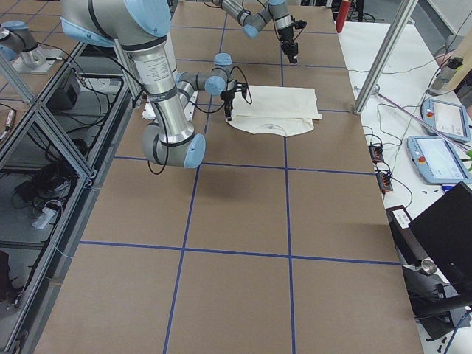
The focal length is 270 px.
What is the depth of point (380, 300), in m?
0.92
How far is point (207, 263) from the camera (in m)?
0.99
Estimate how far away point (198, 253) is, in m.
1.01
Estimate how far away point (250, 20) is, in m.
1.40
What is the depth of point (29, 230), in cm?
183.7
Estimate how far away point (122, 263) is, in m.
0.99
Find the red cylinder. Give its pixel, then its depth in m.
(344, 11), 1.992 m
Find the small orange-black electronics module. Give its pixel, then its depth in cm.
(375, 152), 138.4 cm
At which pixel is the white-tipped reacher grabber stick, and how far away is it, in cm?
(398, 106), 159.0 cm
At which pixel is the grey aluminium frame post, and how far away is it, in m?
(404, 12), 1.022 m
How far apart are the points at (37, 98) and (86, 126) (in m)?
0.85
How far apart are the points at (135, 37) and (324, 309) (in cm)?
97.0
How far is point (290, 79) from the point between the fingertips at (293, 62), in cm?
17.8
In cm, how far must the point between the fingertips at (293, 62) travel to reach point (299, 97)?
18.8
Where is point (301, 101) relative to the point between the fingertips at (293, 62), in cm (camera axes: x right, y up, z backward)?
5.2, -19.5, -5.2
